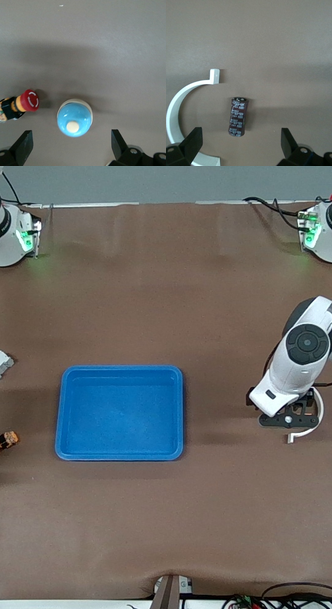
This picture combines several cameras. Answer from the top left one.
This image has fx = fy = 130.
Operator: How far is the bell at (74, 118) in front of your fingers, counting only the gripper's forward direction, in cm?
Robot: about 4.9 centimetres
